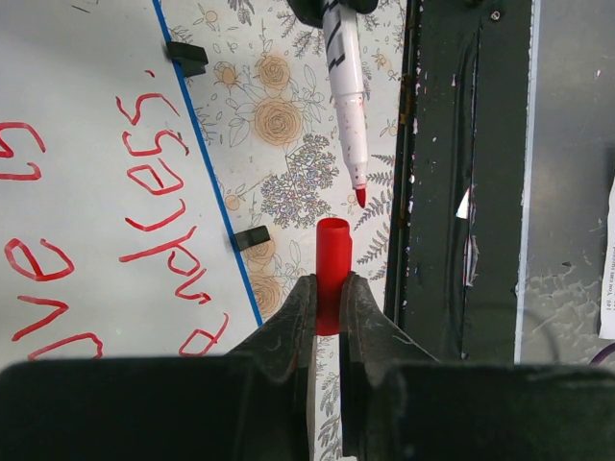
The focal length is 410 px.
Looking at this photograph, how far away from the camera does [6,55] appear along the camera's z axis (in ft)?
0.702

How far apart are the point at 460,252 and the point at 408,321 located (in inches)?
3.23

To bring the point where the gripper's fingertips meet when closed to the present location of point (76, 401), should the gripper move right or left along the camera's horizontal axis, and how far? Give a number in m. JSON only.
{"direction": "left", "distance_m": 0.028}

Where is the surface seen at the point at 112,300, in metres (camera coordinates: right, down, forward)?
(-0.104, 0.038, 0.231)

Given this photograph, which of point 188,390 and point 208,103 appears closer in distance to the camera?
point 188,390

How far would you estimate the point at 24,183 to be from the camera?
0.207m

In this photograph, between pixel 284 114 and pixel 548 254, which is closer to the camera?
pixel 284 114

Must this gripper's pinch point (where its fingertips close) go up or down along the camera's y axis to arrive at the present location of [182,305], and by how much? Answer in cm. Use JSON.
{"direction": "down", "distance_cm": 2.7}

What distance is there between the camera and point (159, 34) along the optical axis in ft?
0.999

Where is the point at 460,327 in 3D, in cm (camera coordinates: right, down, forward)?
(14.6, 9.2, 37.9)

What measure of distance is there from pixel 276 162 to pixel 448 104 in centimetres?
17.2

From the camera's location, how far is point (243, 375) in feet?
0.121

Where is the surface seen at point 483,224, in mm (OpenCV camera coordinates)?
(169, -6, 383)

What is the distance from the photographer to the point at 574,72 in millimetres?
402

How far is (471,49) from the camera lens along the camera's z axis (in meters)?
0.381

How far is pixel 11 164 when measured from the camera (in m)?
0.204

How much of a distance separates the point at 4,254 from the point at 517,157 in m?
0.402

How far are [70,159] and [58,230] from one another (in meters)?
0.040

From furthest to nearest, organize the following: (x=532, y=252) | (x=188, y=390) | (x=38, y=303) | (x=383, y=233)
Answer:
(x=532, y=252) > (x=383, y=233) > (x=38, y=303) > (x=188, y=390)

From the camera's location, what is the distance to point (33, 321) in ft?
0.642

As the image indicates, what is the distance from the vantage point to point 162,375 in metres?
0.034

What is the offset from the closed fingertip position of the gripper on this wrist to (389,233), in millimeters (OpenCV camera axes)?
(65, -17, 221)

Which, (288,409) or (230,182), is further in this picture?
(230,182)

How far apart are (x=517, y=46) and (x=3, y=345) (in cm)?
45.6

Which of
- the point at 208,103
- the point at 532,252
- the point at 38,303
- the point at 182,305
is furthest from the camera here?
the point at 532,252

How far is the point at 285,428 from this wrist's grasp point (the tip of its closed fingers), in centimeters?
9.5

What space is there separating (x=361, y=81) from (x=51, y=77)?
19.1 cm
